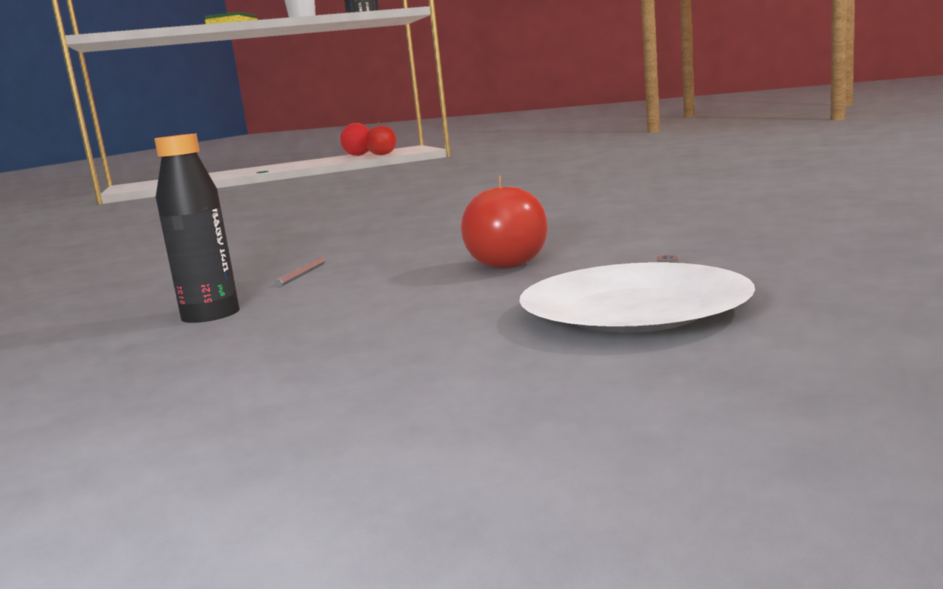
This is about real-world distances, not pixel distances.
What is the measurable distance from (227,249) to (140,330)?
89mm

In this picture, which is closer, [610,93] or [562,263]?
[562,263]

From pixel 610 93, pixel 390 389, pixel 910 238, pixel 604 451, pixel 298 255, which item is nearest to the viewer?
pixel 604 451

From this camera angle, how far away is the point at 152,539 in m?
0.309

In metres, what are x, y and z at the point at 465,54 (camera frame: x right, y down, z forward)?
(-0.025, -1.078, 3.593)

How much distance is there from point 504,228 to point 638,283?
0.127 m

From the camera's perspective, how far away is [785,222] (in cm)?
74.1

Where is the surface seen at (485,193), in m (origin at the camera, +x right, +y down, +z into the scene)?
(0.011, -0.084, 0.664)

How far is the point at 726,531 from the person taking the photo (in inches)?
10.79

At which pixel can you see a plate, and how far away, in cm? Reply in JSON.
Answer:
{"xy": [636, 296], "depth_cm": 54.5}

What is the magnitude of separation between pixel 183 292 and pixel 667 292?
35.9cm

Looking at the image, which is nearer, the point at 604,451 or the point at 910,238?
the point at 604,451

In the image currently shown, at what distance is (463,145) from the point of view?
2016 mm

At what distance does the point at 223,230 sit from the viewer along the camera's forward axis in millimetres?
619

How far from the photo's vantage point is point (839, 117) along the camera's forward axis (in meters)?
1.628

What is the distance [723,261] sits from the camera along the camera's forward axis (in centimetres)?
62.7

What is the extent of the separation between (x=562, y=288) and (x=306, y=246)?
40.9 cm

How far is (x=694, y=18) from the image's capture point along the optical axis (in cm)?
312.6
